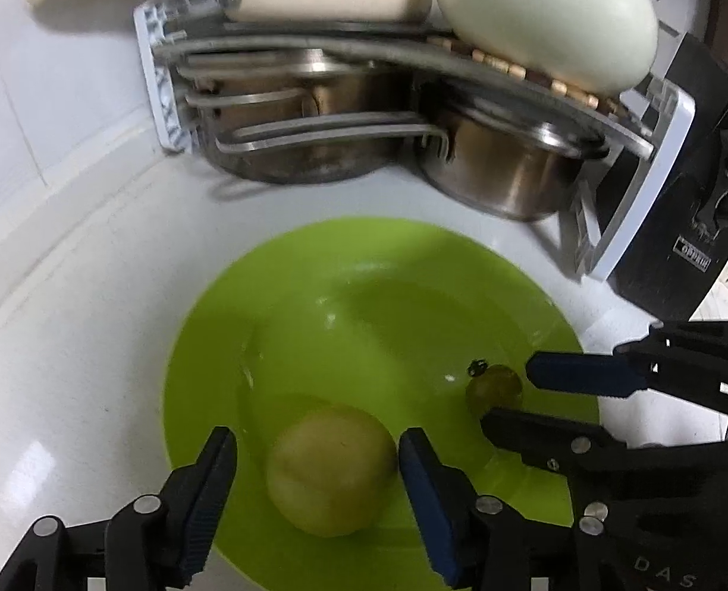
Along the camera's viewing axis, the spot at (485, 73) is 175 mm out.
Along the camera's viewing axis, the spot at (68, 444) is 133 mm out.
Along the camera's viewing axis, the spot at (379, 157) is 303 mm out.
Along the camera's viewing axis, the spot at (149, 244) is 234 mm out.
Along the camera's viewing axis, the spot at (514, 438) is 123 mm out.
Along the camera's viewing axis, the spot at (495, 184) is 268 mm out.
